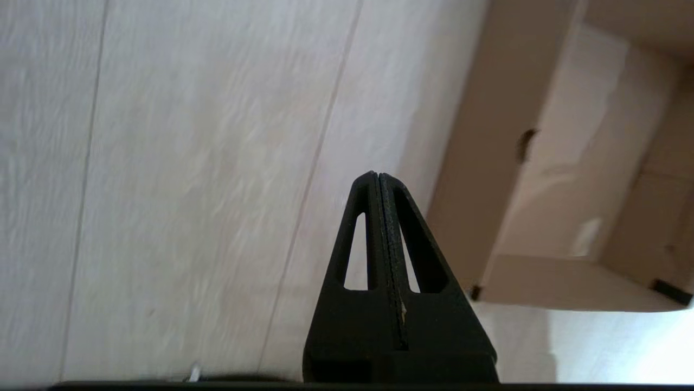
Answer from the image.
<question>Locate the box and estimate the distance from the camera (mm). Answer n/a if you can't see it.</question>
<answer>(487, 180), 314mm</answer>
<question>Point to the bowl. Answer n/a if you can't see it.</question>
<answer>n/a</answer>
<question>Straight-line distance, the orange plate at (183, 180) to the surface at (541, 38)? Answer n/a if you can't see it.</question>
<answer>n/a</answer>
